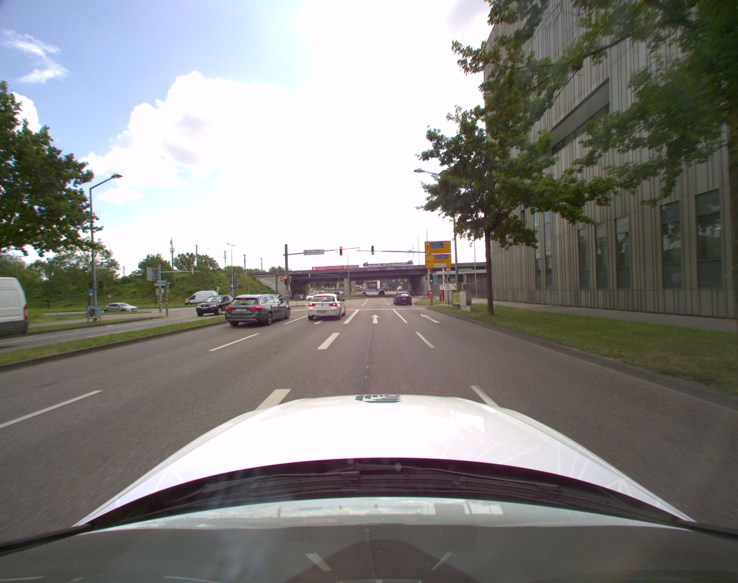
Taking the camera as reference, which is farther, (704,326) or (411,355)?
(704,326)

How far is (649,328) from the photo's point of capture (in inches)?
336

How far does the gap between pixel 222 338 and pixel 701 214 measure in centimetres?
1843

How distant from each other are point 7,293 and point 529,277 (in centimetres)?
2897

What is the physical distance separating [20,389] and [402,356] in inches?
264

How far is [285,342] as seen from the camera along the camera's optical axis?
27.3 ft

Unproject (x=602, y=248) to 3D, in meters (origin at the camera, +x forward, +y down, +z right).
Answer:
(15.65, -2.31, 12.93)

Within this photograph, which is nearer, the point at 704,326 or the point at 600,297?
the point at 704,326

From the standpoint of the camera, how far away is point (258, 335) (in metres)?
9.80

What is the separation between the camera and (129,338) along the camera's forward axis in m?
8.58

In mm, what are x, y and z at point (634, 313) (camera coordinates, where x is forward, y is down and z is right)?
(12536, 1077, 11829)

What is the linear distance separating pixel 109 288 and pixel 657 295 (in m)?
99.9

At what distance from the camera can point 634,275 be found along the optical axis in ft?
44.5

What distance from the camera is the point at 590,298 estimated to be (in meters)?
16.4

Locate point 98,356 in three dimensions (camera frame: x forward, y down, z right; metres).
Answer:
(6.77, 1.62, -6.76)

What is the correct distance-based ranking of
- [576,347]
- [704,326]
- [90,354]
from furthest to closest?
[704,326]
[90,354]
[576,347]

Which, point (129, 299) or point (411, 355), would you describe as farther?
point (129, 299)

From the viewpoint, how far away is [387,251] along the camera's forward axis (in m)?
26.9

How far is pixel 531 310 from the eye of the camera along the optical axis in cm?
1635

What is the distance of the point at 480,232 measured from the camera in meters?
15.2

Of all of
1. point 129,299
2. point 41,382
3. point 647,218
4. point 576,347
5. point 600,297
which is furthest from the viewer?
point 129,299

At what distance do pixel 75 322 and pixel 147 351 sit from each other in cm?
1937

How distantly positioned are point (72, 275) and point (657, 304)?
5565cm
